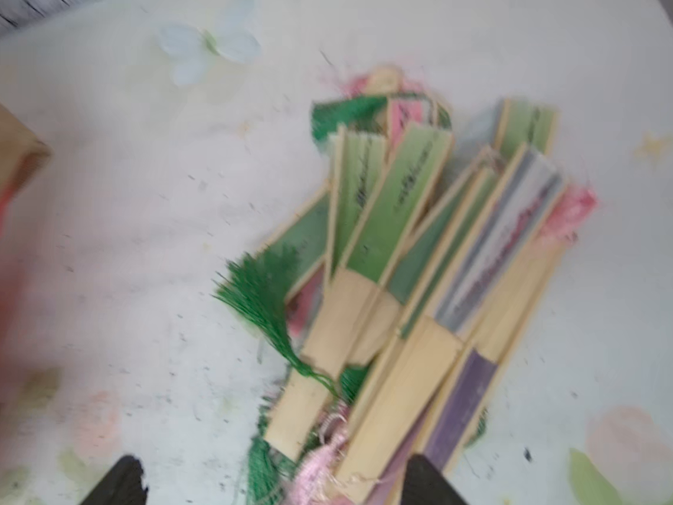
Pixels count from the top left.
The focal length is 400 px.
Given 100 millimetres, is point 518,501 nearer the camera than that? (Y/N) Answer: N
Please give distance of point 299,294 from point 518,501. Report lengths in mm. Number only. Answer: 163
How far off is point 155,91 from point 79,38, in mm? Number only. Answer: 141
